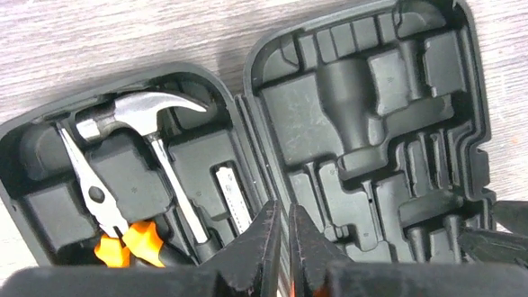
> Relative to the gripper in the camera image, which side does the orange-handled pliers located at (122,239) occupy, right or left?
Left.
> Using screen coordinates where y increases downward, is the dy needed to move a cursor from the hammer located at (135,111) to the orange-handled pliers located at (122,239) positive or negative?
Positive.
